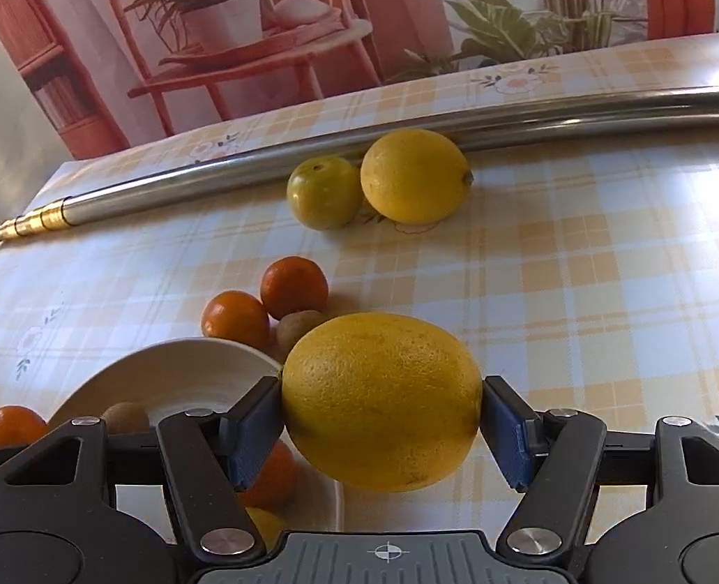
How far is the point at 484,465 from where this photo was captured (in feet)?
0.653

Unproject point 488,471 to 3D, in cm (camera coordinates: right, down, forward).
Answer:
(5.1, 7.2, 19.7)

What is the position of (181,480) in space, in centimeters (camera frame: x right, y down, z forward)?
(-2.7, 2.8, 7.2)

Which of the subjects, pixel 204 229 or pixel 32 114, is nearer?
pixel 204 229

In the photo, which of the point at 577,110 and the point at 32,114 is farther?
the point at 32,114

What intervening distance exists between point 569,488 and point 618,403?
0.148m

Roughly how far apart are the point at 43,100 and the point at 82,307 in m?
0.803

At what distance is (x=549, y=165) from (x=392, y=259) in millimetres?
116

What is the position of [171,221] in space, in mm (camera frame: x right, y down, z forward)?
(-153, -56, 403)

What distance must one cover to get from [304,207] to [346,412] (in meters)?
0.213

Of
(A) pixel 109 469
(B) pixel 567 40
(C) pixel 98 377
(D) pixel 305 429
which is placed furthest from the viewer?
(B) pixel 567 40

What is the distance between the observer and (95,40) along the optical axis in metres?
0.775

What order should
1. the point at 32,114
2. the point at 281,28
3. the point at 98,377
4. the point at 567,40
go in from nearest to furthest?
the point at 98,377
the point at 567,40
the point at 281,28
the point at 32,114

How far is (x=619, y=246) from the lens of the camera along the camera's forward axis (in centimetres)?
24.5

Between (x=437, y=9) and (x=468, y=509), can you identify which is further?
(x=437, y=9)

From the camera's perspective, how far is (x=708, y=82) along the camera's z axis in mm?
311

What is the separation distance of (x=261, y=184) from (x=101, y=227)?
0.582ft

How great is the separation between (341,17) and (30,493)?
2.489ft

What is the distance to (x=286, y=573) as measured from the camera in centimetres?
5.4

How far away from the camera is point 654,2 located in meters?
0.534

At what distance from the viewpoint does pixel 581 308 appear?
0.231m

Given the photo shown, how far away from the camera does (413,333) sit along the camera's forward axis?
12.3 cm

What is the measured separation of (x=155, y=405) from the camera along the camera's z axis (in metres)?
0.270
